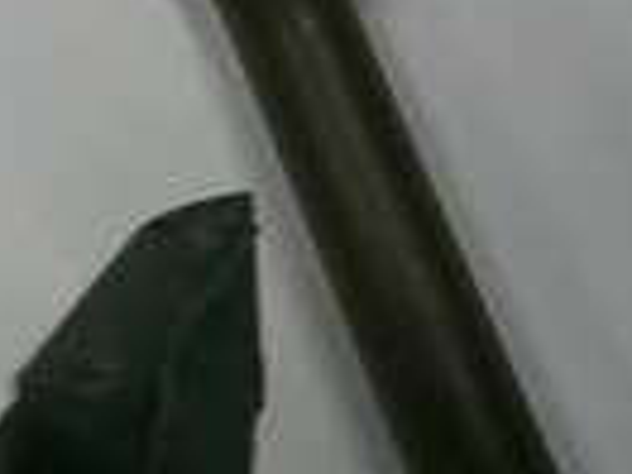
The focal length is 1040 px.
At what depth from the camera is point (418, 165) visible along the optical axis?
0.486 feet

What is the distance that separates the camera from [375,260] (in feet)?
0.465

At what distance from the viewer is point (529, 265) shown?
15.3cm

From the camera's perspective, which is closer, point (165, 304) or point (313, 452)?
point (165, 304)

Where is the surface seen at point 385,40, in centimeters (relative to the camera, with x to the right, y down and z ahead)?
(1.1, -3.0, 16.1)

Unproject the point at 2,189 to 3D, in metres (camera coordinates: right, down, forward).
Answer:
(-0.044, -0.007, 0.157)

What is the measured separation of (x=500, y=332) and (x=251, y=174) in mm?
43

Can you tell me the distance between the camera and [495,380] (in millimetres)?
138

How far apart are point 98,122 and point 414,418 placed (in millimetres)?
64

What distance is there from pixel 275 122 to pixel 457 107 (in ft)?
0.095

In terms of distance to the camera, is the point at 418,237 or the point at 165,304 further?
the point at 418,237

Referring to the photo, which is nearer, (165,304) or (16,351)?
(165,304)

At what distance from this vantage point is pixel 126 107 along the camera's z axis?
0.159 meters

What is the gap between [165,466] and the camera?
0.071m

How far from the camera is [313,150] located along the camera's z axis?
0.147 meters

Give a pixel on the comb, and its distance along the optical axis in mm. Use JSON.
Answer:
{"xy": [385, 189], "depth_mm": 144}

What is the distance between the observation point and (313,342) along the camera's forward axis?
0.496 ft
